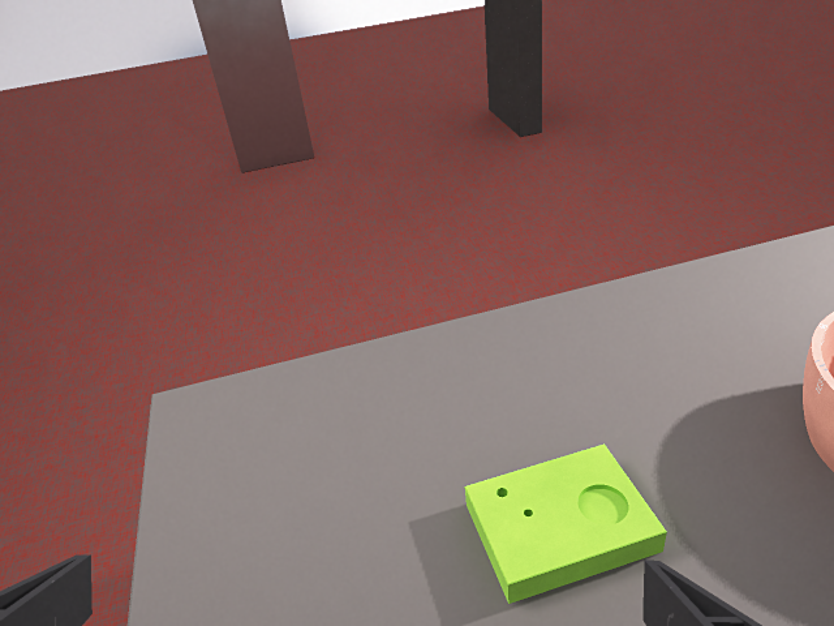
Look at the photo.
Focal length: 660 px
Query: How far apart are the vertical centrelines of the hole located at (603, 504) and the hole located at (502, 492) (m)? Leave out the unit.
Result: 0.054
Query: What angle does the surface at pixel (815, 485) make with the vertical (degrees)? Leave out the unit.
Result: 90
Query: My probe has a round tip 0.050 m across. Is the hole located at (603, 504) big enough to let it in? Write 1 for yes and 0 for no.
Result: 0
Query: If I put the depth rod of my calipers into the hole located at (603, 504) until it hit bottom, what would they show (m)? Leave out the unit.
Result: 0.004
